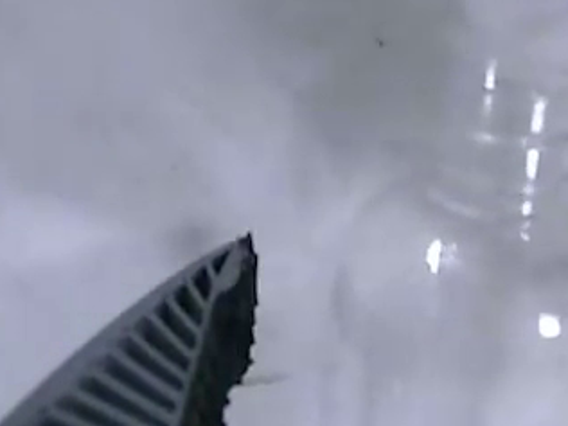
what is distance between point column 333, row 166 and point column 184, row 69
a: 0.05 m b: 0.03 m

b

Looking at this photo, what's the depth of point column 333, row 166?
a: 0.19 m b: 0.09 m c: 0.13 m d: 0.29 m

c

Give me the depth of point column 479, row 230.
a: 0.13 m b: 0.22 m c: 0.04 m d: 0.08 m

a

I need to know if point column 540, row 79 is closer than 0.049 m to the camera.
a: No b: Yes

a

